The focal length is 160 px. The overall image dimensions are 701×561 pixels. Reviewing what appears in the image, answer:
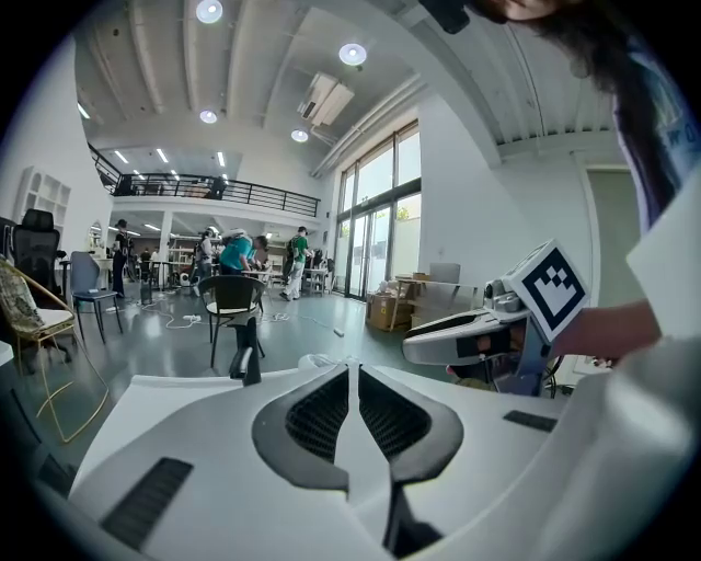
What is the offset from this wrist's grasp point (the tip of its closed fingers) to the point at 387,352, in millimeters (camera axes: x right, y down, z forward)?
(344, 652, 1523)

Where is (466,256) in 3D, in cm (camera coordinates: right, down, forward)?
(153.3, -37.4, 199.0)

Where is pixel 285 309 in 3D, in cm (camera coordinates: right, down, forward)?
(-119.5, 44.4, 278.5)

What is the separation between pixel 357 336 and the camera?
6.474 feet

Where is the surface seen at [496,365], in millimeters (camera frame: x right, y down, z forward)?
(129, 73, 112)

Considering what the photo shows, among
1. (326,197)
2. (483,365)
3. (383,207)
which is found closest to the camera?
(483,365)

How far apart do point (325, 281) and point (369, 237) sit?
1950 mm

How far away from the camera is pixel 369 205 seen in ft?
13.056

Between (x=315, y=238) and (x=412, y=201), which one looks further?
(x=315, y=238)

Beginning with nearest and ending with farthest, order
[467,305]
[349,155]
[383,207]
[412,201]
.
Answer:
[467,305] → [412,201] → [383,207] → [349,155]

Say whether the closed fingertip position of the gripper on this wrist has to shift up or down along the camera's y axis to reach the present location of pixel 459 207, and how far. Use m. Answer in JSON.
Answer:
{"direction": "up", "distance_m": 1.153}

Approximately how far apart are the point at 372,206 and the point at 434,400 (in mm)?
4338

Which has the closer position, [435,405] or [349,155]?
[435,405]

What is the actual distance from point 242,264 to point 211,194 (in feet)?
13.518

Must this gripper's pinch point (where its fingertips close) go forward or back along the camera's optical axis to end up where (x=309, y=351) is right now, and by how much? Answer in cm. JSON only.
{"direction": "forward", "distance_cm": 137.0}

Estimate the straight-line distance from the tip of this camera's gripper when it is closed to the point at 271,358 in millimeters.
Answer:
1436

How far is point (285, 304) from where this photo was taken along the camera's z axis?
10.352 ft

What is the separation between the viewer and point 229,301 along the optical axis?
104.1 cm

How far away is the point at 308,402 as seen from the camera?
67 mm

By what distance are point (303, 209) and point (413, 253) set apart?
4442 millimetres

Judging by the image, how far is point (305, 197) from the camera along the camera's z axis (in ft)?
18.338

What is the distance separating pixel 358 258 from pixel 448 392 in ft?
14.542

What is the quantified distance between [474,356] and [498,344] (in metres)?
0.024

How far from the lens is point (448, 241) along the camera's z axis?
2.187 m

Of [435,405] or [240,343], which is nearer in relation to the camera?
[435,405]

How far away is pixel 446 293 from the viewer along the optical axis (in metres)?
1.992

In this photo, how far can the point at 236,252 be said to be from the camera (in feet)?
7.671
